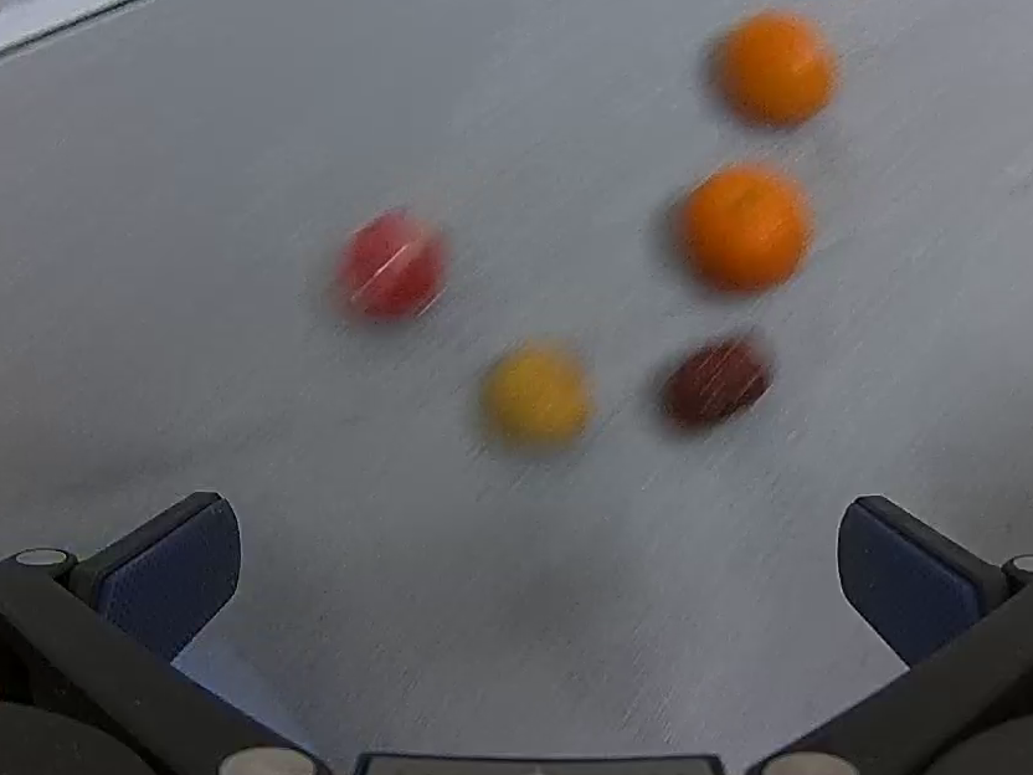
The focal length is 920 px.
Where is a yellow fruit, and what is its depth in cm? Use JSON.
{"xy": [535, 396], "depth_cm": 24.4}
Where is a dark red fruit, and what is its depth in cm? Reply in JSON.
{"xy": [713, 383], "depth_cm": 24.4}
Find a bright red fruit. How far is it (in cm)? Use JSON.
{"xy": [391, 265], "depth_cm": 26.2}
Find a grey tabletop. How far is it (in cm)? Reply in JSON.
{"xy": [1007, 219], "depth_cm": 27.7}
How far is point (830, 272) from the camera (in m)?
0.273
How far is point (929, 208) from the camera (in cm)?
28.1
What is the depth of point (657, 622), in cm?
22.8
